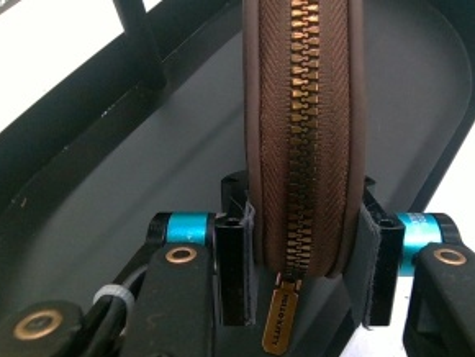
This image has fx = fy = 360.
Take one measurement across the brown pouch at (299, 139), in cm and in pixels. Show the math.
Real span ≈ 2.7 cm
Endpoints: (247, 141), (364, 138)
Apparent span = √((364 - 247)² + (141 - 138)²) = 117 px
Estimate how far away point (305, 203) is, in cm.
8.7
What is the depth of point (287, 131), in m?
0.081
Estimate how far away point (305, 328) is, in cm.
13.9
